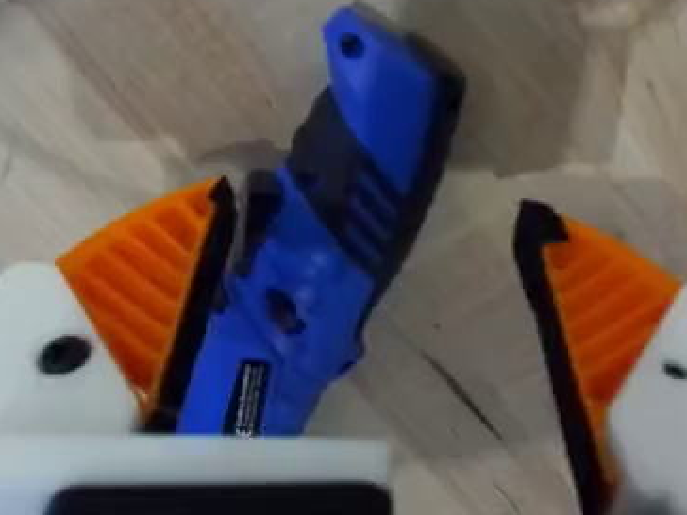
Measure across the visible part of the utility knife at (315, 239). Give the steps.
True size ≈ 4.9 cm
Endpoints: (248, 208), (391, 276)
Size in the image = √((391 − 248)² + (276 − 208)²) = 158 px
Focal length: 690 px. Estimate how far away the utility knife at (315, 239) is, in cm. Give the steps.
Distance from the camera = focal length × true size / size in the image = 690 × 4.9 / 158 = 21.4 cm
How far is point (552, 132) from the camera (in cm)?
22.6
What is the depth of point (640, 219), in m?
0.24
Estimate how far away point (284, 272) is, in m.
0.21
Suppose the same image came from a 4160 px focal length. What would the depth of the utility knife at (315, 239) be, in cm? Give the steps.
Distance from the camera = focal length × true size / size in the image = 4160 × 4.9 / 158 = 129.0 cm
